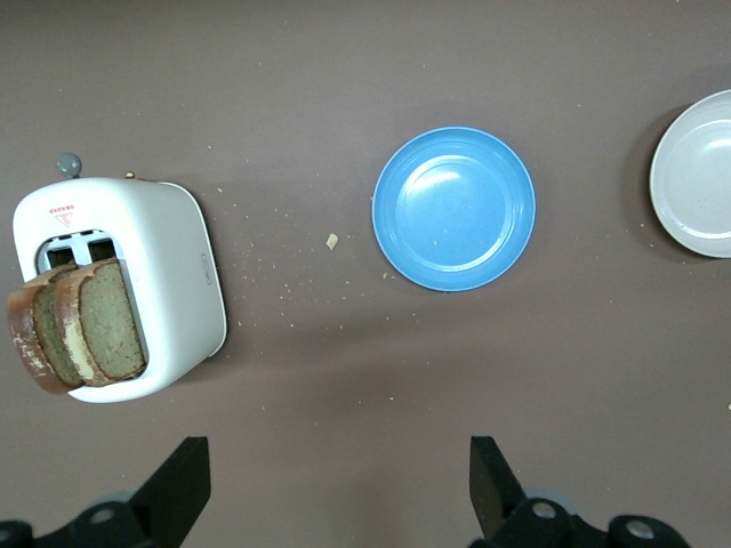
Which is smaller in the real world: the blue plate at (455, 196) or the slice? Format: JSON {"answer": "slice"}
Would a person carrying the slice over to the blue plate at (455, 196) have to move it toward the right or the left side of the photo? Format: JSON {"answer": "right"}
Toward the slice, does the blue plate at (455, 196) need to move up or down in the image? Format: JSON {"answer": "down"}
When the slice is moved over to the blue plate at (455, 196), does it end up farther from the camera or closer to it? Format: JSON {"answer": "farther"}
